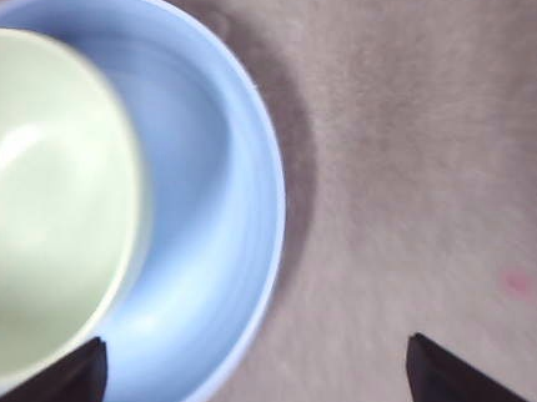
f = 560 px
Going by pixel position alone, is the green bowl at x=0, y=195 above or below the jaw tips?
above
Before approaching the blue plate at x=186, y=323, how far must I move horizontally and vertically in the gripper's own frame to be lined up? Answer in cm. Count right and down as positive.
-3.1, 6.1
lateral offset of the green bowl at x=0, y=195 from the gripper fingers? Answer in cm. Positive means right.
-12.3
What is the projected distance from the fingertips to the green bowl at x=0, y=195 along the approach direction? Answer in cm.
15.3
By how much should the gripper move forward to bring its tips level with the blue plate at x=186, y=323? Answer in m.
0.111
